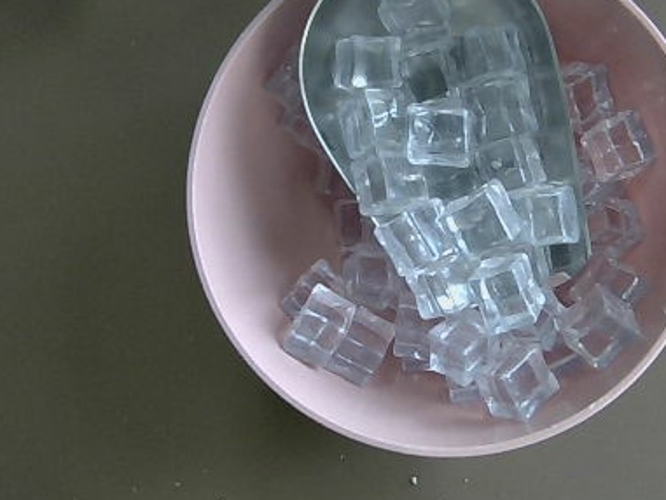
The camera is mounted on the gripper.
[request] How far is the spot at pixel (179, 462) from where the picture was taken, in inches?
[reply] Looks like 16.6in.
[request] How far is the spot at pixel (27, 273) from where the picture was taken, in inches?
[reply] Looks like 17.4in.
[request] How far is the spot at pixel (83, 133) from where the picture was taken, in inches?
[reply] Looks like 17.3in.
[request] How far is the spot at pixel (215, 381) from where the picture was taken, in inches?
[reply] Looks like 16.5in.
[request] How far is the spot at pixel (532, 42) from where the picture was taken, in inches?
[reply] Looks like 11.5in.
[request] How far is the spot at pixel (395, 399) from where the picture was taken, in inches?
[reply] Looks like 13.4in.
